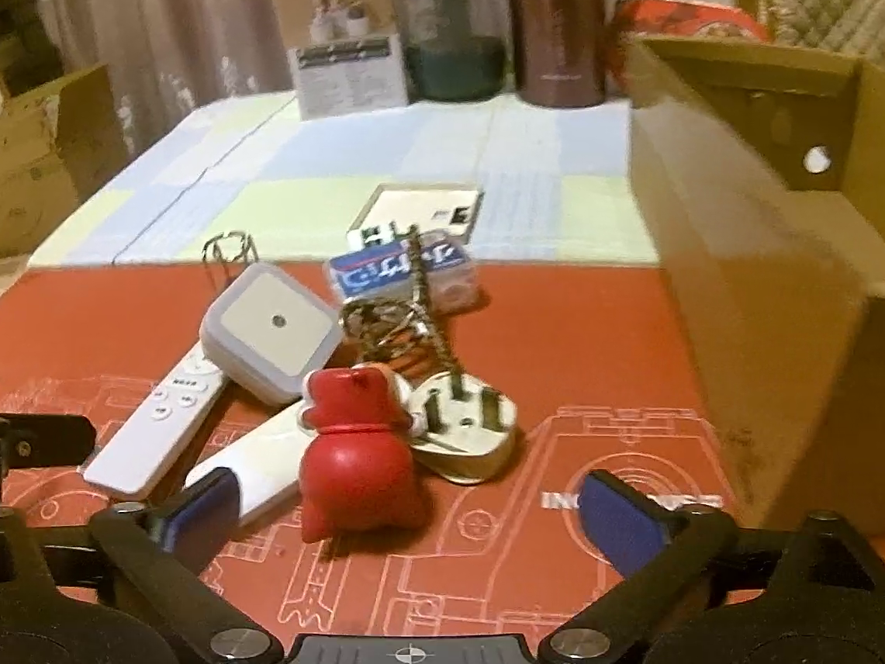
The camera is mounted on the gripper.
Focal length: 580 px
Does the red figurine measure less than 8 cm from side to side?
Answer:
Yes.
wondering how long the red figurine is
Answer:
About 6.4 cm.
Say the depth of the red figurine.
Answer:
Somewhere near 21.3 cm.
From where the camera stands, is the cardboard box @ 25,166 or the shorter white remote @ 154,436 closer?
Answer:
Going with the shorter white remote.
